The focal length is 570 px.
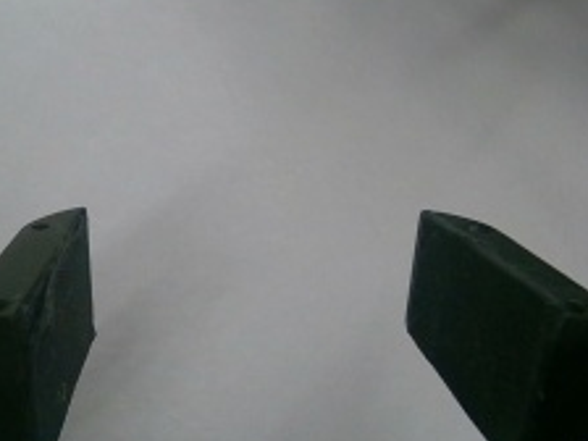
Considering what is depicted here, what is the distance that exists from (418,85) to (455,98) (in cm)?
1.7

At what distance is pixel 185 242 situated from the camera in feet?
0.512

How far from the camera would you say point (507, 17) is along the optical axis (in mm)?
284

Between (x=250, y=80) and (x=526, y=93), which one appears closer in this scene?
(x=250, y=80)

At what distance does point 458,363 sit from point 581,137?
0.203 metres

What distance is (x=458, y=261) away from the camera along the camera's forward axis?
9.6 centimetres

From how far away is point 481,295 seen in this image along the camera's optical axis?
0.090 meters

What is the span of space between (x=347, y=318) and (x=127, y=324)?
65 millimetres

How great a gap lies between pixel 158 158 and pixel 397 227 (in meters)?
0.081

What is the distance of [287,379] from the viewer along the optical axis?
0.501 ft

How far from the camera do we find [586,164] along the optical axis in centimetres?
25.9

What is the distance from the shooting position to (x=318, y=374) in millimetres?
158

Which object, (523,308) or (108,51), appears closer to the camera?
(523,308)

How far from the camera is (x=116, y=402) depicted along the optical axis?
12.9 cm

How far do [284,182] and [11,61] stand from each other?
0.089m

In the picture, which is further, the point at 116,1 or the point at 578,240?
the point at 578,240

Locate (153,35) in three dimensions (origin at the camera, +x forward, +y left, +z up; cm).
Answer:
(18.4, 4.6, 6.1)

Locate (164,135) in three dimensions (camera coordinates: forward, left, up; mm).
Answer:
(168, 39, 26)

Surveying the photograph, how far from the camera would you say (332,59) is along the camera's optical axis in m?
0.218

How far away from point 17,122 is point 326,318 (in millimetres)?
103

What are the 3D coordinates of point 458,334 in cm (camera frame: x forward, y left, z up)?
(9.5, -2.5, -1.8)

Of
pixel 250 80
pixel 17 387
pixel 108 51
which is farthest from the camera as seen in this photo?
pixel 250 80

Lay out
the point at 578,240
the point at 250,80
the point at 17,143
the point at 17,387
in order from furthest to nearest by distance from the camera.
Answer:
the point at 578,240, the point at 250,80, the point at 17,143, the point at 17,387
